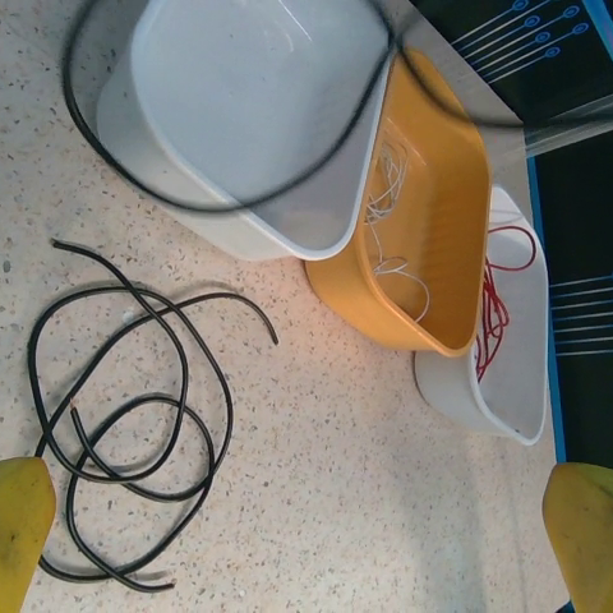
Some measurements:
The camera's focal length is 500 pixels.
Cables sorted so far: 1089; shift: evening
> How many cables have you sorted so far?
I have sorted 1089 cables so far.
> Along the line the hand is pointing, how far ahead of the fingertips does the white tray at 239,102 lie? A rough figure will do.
30cm.
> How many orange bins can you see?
There is one orange bin.
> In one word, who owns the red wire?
Unknown
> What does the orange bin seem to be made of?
Smooth plastic
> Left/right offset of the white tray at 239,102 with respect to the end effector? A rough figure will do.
Left 4cm.
